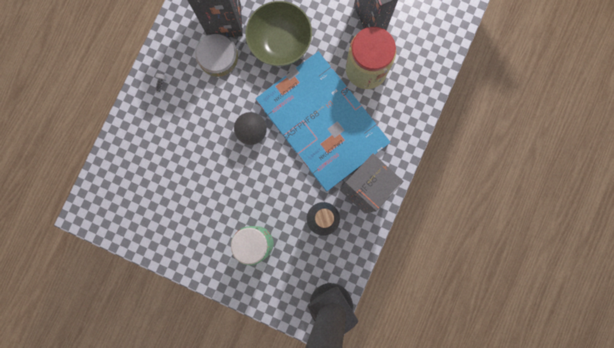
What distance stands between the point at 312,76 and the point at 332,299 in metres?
0.452

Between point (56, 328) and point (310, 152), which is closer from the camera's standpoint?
point (310, 152)

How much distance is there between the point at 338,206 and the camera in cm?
106.5

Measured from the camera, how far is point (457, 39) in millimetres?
1096

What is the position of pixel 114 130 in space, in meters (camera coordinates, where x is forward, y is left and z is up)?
(1.085, 0.403, 0.090)

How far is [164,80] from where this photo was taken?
3.553 feet

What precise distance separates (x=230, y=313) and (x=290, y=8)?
3.574 ft

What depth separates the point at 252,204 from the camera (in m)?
1.067

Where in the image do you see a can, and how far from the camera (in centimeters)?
(216, 54), 106.2 centimeters

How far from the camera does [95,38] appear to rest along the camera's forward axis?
73.01 inches

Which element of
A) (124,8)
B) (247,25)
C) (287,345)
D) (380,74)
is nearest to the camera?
(380,74)

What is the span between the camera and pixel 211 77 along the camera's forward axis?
109.3 cm

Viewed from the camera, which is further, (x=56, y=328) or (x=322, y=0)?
(x=56, y=328)

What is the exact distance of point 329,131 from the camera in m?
1.061

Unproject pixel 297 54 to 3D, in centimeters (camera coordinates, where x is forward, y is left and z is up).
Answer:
(108.1, 2.0, 24.9)

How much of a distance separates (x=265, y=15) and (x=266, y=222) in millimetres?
427

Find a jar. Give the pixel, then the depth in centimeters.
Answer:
(251,245), 92.9 centimeters

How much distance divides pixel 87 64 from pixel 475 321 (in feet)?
5.292

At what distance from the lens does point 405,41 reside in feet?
3.598
